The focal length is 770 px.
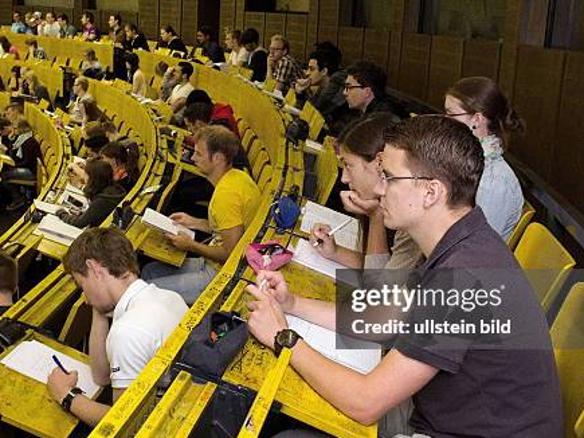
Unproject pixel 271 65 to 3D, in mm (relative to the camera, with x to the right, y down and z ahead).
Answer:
(-223, -1696, 8528)

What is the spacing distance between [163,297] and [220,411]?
0.88 meters

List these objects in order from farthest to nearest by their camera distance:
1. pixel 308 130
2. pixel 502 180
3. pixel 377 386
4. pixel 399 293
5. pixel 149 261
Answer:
pixel 308 130, pixel 149 261, pixel 502 180, pixel 399 293, pixel 377 386

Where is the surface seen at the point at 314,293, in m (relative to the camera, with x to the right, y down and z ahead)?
(0.08, 0.25, 2.58)

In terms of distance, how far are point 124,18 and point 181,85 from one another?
10.6 meters

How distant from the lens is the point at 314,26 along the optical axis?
12.6 meters

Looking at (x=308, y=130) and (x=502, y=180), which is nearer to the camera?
(x=502, y=180)

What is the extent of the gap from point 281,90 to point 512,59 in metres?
2.57

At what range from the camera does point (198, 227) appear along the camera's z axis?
4046mm

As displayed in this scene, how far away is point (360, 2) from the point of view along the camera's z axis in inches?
456

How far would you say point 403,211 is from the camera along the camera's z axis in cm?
187

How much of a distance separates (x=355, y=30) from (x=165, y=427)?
9.98 m

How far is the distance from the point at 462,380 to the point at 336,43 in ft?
34.2

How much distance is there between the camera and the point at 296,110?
6.20m

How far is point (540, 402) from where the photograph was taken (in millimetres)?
1780

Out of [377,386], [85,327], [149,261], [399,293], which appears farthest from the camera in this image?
[149,261]

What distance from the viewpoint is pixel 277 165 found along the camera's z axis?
4429 millimetres

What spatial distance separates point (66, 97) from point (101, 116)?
3869 mm

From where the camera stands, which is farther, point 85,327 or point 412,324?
point 85,327

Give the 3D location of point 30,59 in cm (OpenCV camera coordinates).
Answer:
(-450, -274, 1313)

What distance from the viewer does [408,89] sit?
9027mm

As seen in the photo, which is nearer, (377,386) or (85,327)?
(377,386)

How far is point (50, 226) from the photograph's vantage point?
13.8 ft
